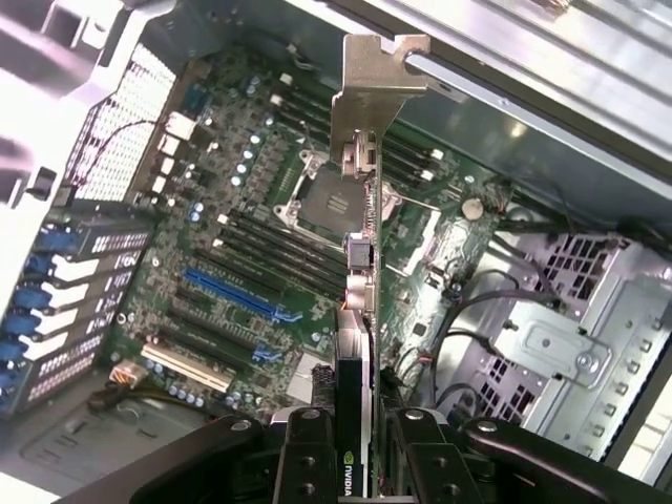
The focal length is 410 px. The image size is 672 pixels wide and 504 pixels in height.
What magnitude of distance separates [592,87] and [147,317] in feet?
1.58

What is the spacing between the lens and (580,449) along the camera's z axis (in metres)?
0.32

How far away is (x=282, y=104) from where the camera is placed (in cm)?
36.6

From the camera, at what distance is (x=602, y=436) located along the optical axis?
0.32m

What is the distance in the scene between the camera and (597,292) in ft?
1.02

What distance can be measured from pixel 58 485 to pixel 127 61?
265 mm

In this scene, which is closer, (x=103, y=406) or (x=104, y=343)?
(x=103, y=406)

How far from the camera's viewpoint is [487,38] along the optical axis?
39.2 cm

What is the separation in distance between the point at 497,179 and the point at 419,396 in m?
0.22

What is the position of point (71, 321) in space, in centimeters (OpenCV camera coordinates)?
(-19.9, 4.9, 31.0)

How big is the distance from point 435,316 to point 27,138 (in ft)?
1.38

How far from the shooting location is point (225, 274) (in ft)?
1.26

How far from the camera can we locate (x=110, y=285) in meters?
0.35

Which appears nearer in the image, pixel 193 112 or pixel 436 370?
pixel 193 112

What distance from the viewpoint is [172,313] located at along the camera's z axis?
384 millimetres

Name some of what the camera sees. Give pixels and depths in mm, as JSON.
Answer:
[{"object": "blue latches", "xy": [42, 305], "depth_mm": 271}, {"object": "CPU socket", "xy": [335, 201], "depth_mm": 379}, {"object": "drive cage", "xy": [572, 336], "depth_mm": 313}]

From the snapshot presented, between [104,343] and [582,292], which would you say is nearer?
[582,292]

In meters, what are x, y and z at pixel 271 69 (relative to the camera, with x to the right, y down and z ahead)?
(-0.057, -0.167, 0.368)
